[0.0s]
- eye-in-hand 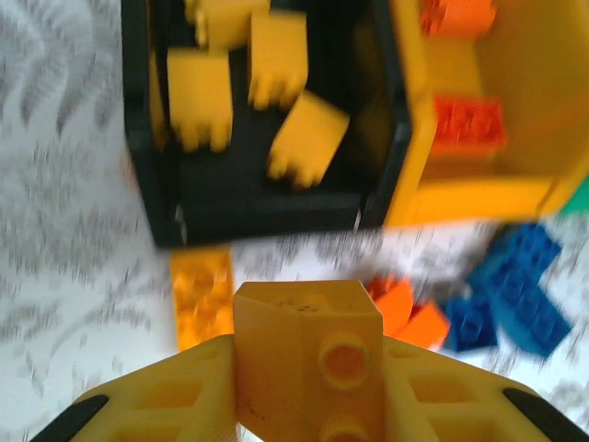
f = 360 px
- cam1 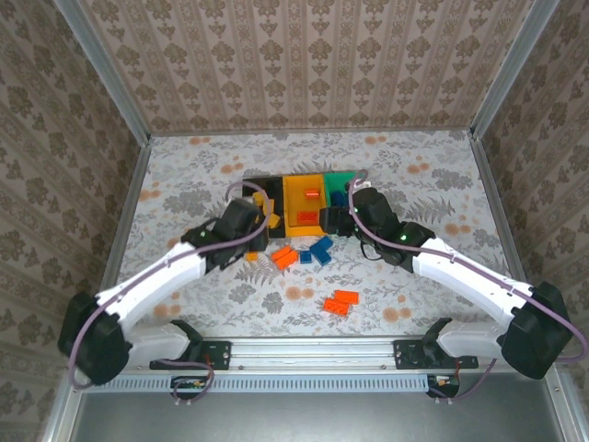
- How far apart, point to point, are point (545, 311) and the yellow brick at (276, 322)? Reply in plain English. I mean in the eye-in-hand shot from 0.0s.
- The straight-line distance between point (545, 311) and the yellow brick at (276, 322) is 22.1 centimetres.
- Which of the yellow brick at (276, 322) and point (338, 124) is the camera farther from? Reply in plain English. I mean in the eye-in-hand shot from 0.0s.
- Looking at the yellow brick at (276, 322) and point (338, 124), the one further back is point (338, 124).
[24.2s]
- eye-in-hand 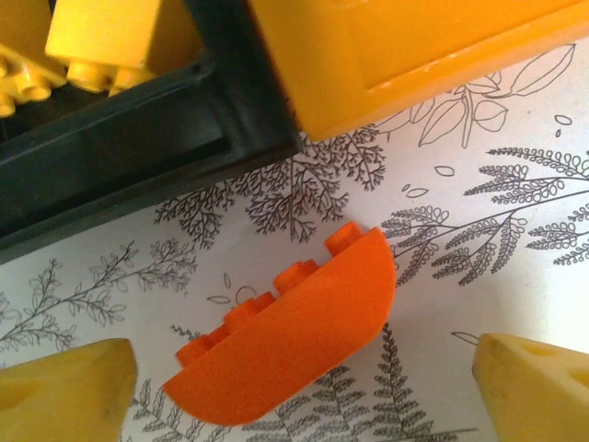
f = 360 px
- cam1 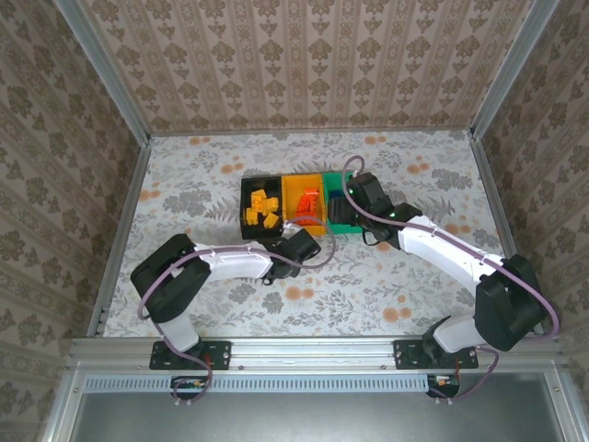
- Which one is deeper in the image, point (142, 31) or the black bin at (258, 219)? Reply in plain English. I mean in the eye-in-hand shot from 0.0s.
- Comparing point (142, 31) and the black bin at (258, 219), the more distant object is the black bin at (258, 219).
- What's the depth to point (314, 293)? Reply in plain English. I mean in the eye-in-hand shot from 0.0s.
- Looking through the camera, point (314, 293) is about 8.6 centimetres away.
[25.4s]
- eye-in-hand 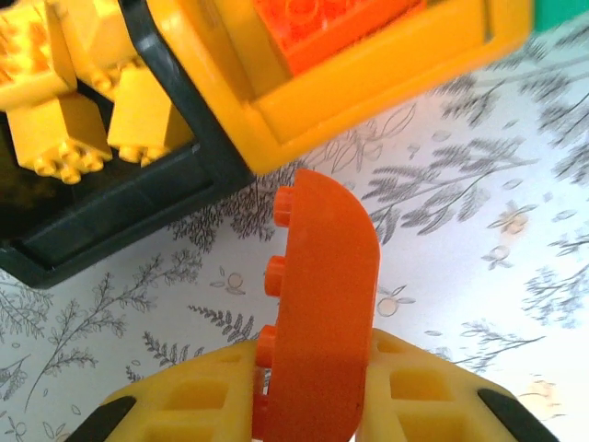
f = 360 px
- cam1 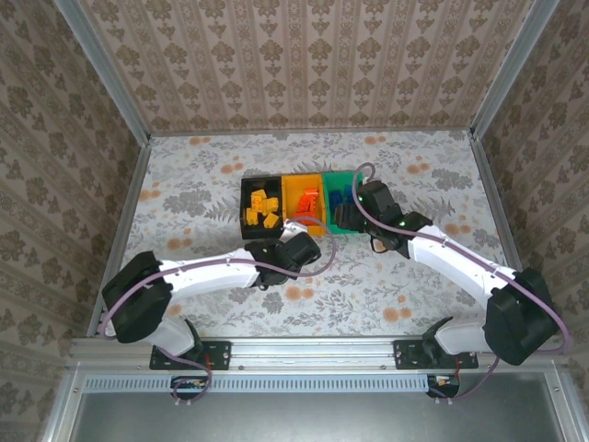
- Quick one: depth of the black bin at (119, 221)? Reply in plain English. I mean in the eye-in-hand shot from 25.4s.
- The black bin at (119, 221) appears at a camera distance of 15.5 centimetres.
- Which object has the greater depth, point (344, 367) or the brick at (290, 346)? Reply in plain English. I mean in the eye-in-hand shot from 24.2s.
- Of point (344, 367) and the brick at (290, 346), the camera is farther from point (344, 367).
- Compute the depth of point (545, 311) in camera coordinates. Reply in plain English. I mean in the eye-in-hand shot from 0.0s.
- The camera sees point (545, 311) at a depth of 22.4 centimetres.
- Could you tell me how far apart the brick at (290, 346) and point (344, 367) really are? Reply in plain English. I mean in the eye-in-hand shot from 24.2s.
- The estimated distance from point (344, 367) to the brick at (290, 346) is 3.6 centimetres.
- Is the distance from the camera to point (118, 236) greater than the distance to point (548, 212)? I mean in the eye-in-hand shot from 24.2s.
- Yes.
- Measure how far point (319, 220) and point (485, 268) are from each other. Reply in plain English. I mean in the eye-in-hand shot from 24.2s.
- The direct distance between point (319, 220) and point (485, 268) works out to 5.0 centimetres.
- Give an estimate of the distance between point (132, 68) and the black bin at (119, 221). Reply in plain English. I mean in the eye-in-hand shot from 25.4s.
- From point (132, 68) to the black bin at (119, 221) it is 7.6 centimetres.
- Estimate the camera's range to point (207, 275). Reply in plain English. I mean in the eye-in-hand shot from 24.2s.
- From where the picture was taken, point (207, 275) is about 11.8 centimetres away.
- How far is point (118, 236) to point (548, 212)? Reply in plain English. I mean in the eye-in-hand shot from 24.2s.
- The real-world distance between point (118, 236) and point (548, 212) is approximately 13.6 centimetres.
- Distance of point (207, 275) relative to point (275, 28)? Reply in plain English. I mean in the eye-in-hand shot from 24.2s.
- Point (275, 28) and point (207, 275) sit about 7.9 centimetres from each other.
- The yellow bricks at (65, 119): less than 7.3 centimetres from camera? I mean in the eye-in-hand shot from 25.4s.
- No.
